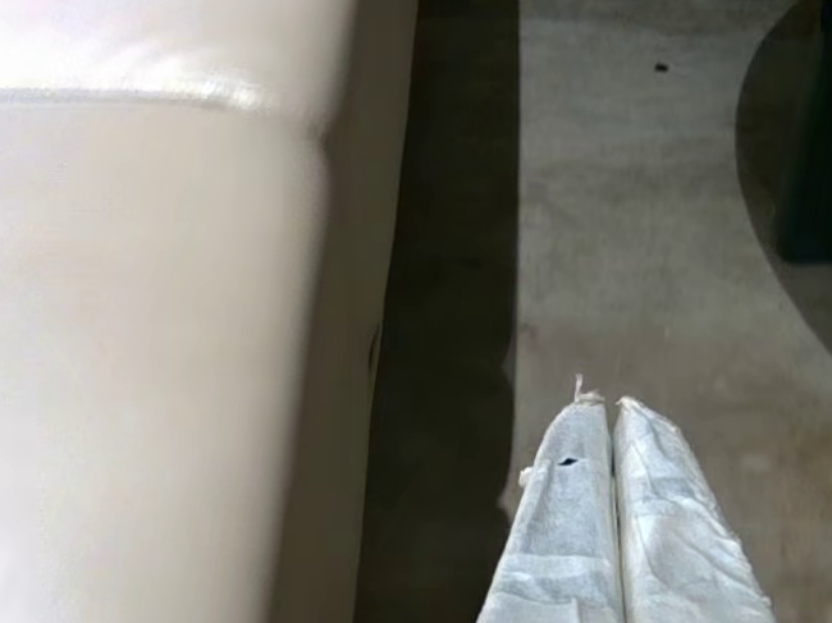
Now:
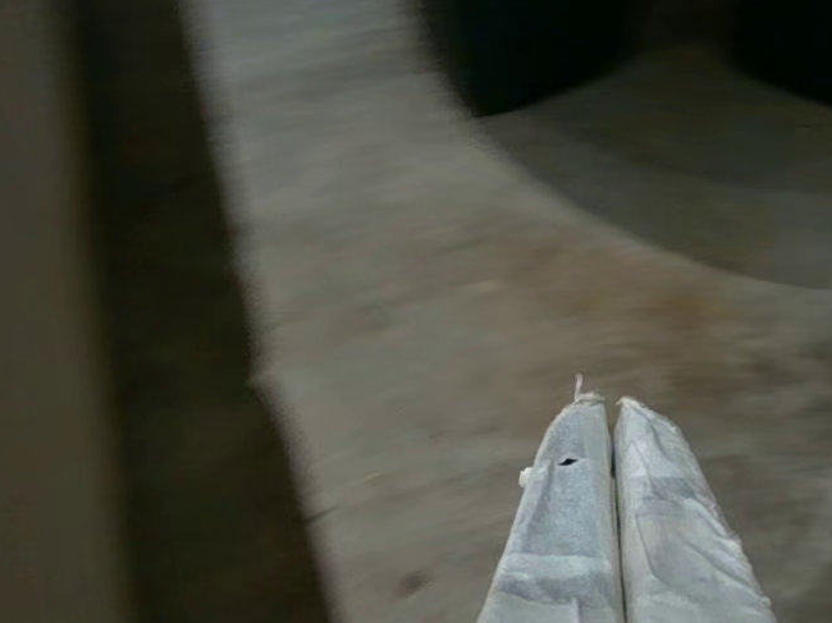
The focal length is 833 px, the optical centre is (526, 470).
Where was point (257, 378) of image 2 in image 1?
[507, 499]
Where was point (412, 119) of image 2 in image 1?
[716, 248]
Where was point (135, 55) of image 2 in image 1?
[453, 114]
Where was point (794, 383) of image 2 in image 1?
out of view
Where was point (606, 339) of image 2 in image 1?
out of view
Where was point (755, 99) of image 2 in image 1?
out of view
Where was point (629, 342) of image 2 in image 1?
out of view
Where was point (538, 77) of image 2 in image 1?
out of view
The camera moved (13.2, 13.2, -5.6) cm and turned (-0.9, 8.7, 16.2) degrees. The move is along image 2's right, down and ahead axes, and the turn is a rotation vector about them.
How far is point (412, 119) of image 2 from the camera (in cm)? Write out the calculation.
Match in image 1: (716, 248)
Lens distortion: small
With the camera's turn undone = (716, 248) rotated by (0.9, -8.7, -16.2) degrees = (519, 212)
Shift in x = 519 − 412 = 107 px
Pixels from centre = 519 − 526 = -7 px
Depth = (focal length × move right − pixels from centre × move ahead) / shift = (833 × 13.2 − (-7) × (-5.6)) / 107 = (10995.6 − 39.2) / 107 = 10956.4 / 107 = 102.4 cm
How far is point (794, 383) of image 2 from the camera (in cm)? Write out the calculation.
Match in image 1: out of view, so can't triangulate
Depth by eye ≈ 85.2 cm
